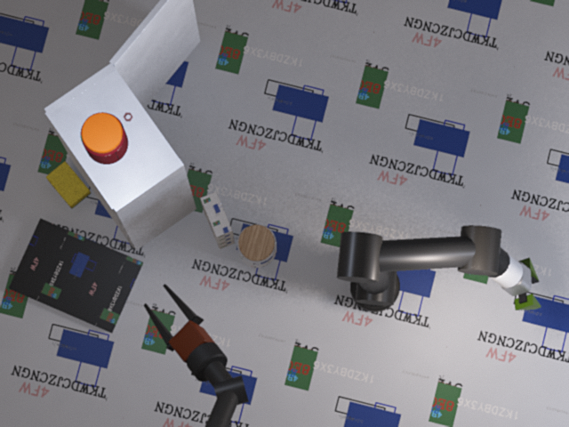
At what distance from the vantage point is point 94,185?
4180mm

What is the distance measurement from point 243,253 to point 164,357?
29.7 cm

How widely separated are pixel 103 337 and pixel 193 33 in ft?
2.286

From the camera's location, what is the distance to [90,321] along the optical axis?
15.089ft

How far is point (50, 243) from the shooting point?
15.179 ft

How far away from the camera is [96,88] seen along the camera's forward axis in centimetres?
413.8

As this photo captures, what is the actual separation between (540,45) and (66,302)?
3.961 feet

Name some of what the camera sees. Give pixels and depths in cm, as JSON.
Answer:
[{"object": "book", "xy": [76, 275], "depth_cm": 461.5}, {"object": "sponge", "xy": [68, 184], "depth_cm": 462.5}]

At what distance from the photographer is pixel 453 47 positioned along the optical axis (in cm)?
470.9

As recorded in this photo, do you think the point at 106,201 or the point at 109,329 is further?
the point at 109,329

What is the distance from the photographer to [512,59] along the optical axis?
4.704 metres

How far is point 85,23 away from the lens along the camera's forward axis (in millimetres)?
4721

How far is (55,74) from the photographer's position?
4.702 m

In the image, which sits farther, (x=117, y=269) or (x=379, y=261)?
(x=117, y=269)

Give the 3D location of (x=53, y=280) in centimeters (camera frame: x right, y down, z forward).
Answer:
(-50.9, 14.8, 461.4)

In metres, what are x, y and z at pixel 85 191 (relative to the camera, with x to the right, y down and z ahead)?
(-0.439, -0.048, 4.622)

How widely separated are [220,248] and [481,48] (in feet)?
2.428
